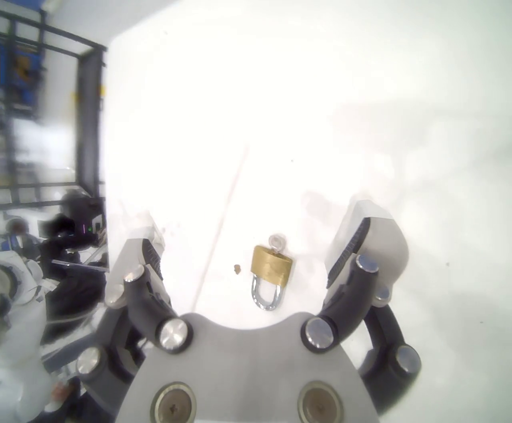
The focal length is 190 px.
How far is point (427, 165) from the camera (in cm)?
13.4
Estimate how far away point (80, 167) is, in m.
1.073
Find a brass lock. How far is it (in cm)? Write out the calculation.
Pixel: (269, 264)
Endpoints: (250, 269), (289, 276)
Span in the image = √((289 - 250)² + (276 - 269)²) = 40 px
Real span ≈ 4.5 cm
Depth = focal length · real span / span in the image = 190 · 4.5 / 40 = 21.4 cm
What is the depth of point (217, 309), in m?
0.283
